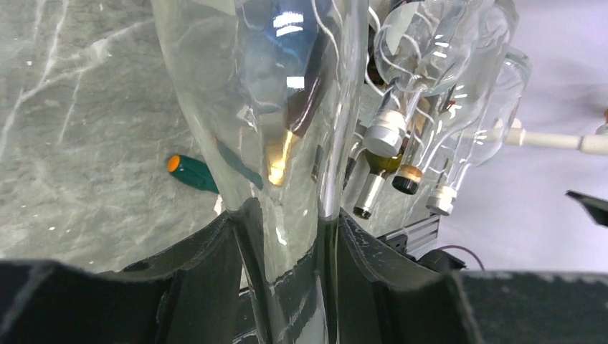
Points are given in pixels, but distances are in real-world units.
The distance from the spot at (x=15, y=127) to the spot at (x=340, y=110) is 0.242 m.
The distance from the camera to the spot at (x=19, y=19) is 0.212 m.
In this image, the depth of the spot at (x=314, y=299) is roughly 0.124 m.
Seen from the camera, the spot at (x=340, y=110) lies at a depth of 0.123 m.
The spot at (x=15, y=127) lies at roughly 0.220 m from the camera.
